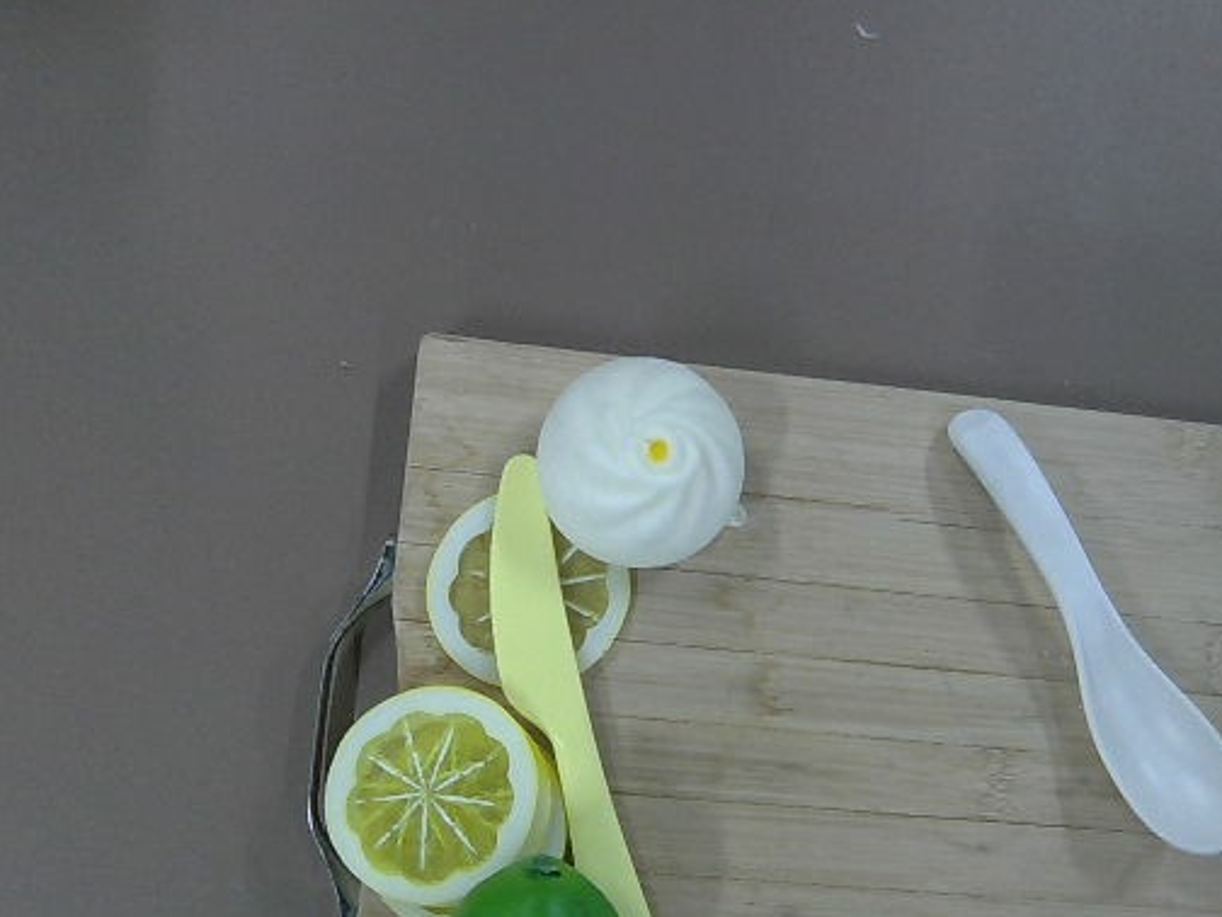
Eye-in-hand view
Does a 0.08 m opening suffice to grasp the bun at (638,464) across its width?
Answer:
Yes
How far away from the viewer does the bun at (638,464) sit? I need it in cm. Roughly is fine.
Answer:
30 cm
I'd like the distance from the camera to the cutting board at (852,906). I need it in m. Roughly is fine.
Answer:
0.34 m
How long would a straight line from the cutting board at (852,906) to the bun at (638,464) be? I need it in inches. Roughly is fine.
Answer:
6 in
